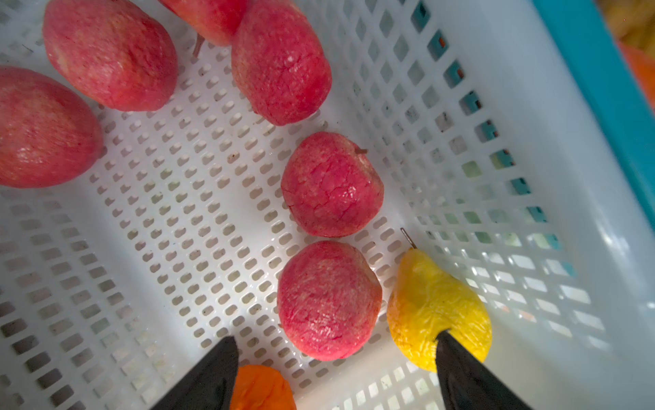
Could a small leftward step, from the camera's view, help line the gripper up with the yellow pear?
No.
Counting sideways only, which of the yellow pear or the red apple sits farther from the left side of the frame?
The yellow pear.
